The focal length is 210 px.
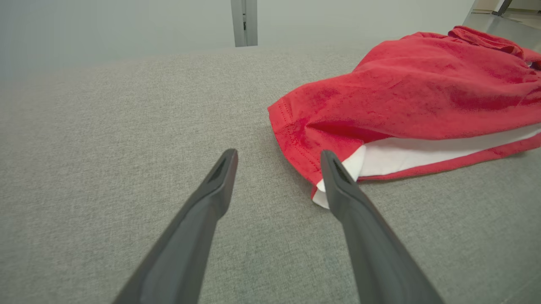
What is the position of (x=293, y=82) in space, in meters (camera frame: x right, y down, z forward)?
(0.032, -0.084, 0.278)

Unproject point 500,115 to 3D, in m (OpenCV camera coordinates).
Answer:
(0.218, -0.028, 0.185)

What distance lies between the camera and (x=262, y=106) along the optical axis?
0.238 m

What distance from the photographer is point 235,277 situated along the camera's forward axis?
0.128 m

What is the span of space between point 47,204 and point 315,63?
34.7 cm

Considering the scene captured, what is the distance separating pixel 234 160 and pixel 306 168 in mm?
70

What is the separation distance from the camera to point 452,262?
5.64 inches

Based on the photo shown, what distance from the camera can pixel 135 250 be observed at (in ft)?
0.438

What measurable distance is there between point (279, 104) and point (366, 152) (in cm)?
8.8

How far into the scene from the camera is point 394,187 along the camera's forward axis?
17.4 cm

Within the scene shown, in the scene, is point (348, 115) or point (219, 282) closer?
point (219, 282)

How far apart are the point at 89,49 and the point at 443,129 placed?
831 millimetres

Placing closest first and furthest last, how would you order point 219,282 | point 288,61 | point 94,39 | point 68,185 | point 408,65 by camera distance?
point 219,282 < point 68,185 < point 408,65 < point 288,61 < point 94,39

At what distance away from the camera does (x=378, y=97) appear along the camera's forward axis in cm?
16.5

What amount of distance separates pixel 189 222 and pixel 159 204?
0.345 feet

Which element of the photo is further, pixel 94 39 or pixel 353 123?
pixel 94 39

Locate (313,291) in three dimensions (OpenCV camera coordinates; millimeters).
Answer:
(27, 91, 127)

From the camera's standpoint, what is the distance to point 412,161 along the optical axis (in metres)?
0.189

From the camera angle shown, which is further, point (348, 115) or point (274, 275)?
point (348, 115)

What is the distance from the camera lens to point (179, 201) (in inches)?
6.16

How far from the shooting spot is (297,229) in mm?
148

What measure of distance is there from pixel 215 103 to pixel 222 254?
163 millimetres

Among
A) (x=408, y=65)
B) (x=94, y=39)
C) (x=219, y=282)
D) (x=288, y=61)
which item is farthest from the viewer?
(x=94, y=39)
